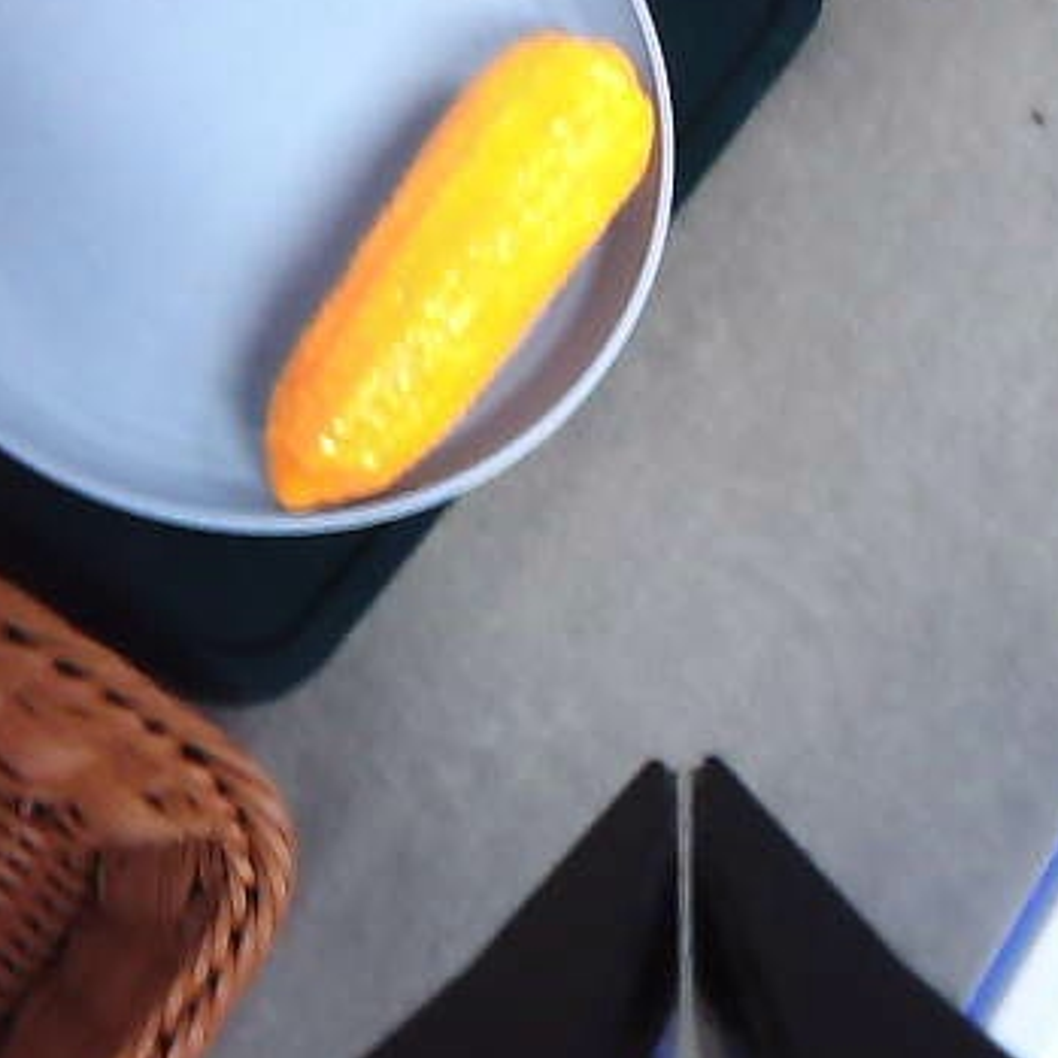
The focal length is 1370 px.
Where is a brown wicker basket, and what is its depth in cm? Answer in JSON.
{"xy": [1, 874], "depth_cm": 31.8}
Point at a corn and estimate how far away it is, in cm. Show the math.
Location: (519, 177)
Endpoints: (279, 501), (617, 46)
Span in the image = sqrt((617 - 279)**2 + (501 - 46)**2) = 567 px
Actual span ~ 14.0 cm
Distance = focal length * actual span / span in the image = 1370 * 14.0 / 567 = 33.8 cm
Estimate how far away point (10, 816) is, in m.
0.32
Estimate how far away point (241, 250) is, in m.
0.35
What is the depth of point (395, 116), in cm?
37.1
